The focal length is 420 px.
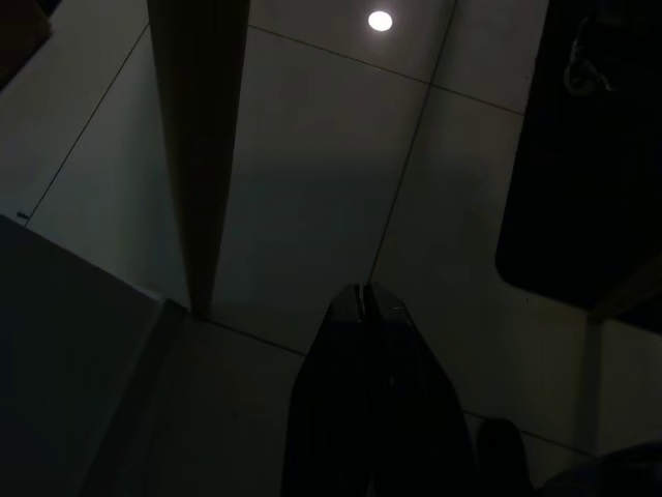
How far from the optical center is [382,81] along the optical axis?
81.5 cm

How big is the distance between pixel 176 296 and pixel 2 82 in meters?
0.541

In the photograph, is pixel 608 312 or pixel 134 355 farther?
pixel 608 312

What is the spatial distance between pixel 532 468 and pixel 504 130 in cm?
58.9

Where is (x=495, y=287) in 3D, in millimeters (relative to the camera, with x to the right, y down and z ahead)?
(279, 63, 700)

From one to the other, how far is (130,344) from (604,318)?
72.4 cm

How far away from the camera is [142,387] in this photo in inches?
21.83

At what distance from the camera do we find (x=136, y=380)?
535 millimetres

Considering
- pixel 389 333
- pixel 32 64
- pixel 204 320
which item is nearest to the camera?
pixel 389 333

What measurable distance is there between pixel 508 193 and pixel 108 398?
0.709m

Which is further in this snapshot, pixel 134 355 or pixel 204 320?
pixel 204 320

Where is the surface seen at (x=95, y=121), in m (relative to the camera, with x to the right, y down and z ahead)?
(-0.431, -0.235, 0.747)

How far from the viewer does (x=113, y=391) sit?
0.496 metres

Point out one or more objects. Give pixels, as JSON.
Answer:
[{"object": "table leg", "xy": [202, 144]}]

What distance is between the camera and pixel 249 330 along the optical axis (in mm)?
630

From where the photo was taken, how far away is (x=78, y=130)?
73.9 centimetres

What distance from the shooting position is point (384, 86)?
2.664 feet

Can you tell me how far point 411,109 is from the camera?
80.1 cm
